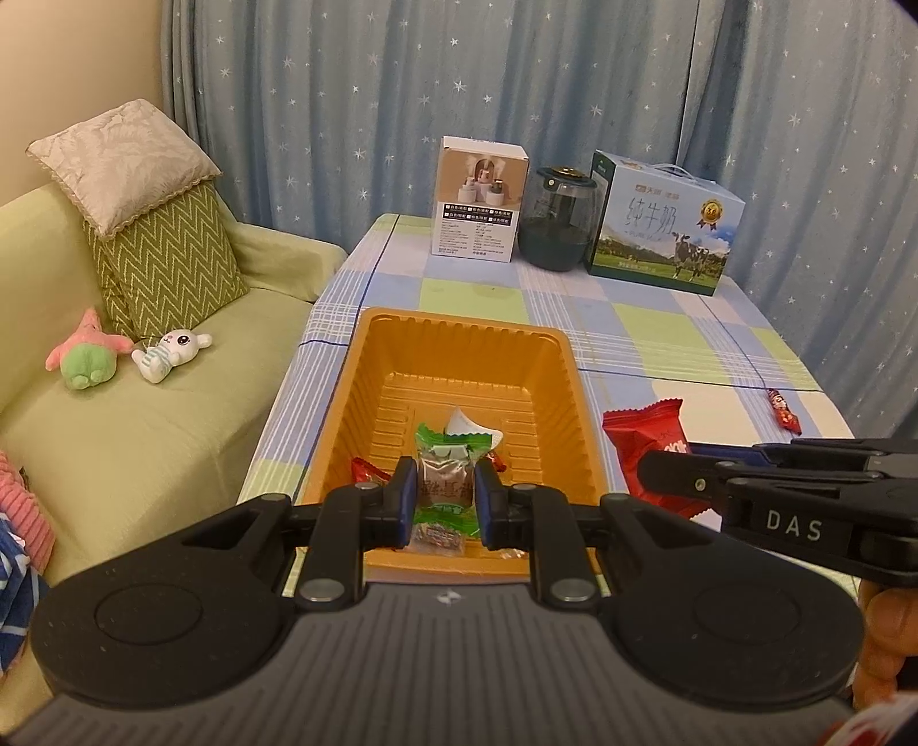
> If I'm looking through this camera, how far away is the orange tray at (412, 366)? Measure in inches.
About 18.0in
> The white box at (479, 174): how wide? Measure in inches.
About 5.4in
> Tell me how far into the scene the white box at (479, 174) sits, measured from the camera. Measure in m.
About 0.615m
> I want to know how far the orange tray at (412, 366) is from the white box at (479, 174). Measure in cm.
About 34.4cm
